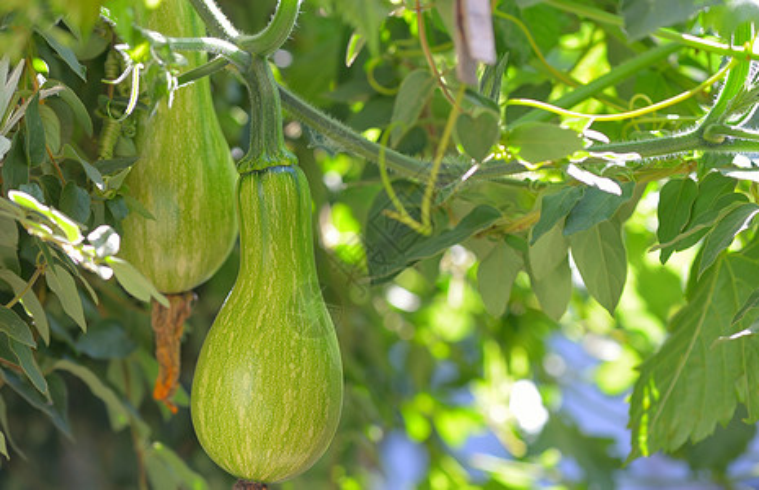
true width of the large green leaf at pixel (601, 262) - 3.3 cm
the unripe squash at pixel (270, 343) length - 18.7 cm
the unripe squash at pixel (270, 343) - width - 7.8 cm
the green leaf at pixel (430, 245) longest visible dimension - 9.5 cm
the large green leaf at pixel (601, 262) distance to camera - 91.7 cm
